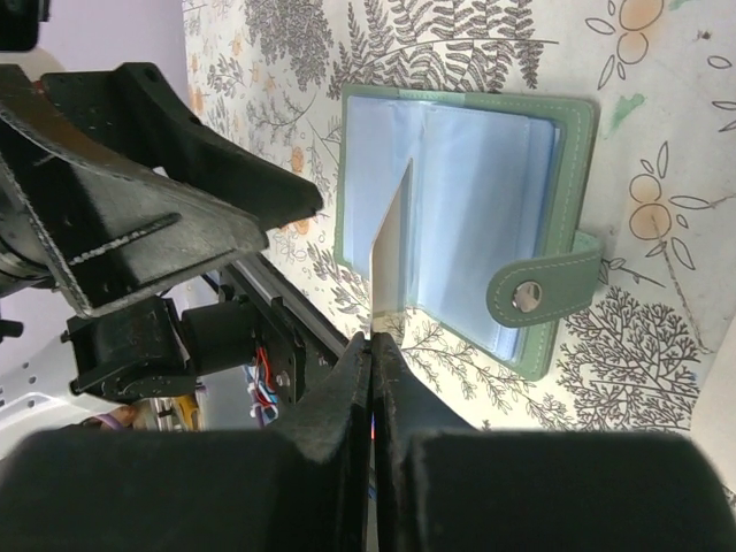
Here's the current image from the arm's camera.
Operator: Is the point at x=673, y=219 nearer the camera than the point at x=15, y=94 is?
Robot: yes
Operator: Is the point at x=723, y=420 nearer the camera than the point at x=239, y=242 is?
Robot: yes
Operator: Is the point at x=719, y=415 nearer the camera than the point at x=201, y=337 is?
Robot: yes
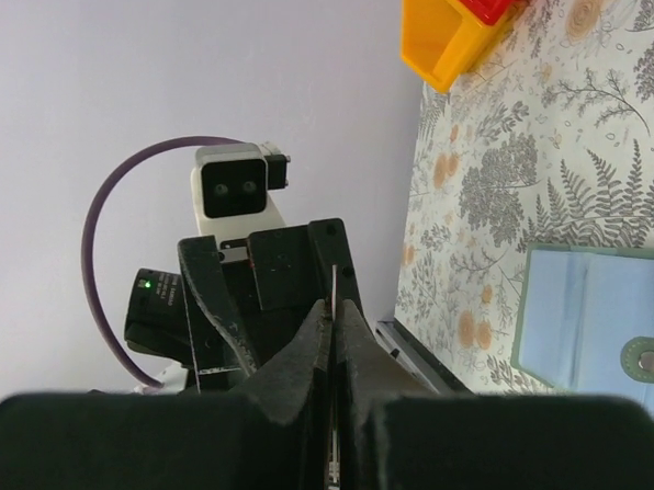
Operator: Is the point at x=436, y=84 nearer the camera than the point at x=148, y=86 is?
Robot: yes
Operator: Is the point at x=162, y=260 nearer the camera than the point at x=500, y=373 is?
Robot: no
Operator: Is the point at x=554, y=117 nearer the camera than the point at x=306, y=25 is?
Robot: yes
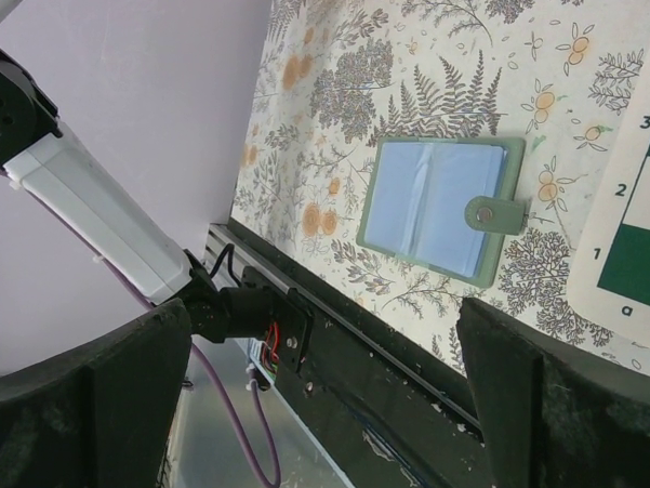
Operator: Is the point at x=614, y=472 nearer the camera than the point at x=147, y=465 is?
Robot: yes
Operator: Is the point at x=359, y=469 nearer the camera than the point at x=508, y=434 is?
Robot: no
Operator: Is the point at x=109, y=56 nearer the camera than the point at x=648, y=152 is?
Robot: no
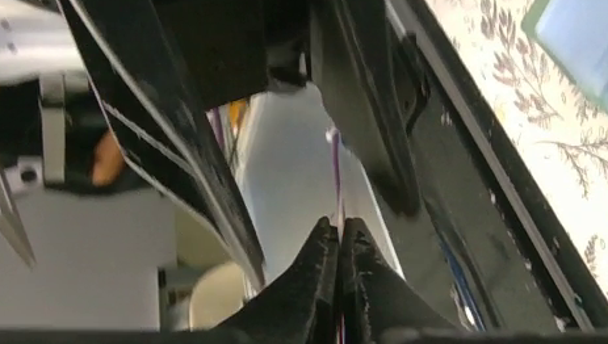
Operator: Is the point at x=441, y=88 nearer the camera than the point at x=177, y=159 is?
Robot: no
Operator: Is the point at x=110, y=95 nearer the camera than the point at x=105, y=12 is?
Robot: no
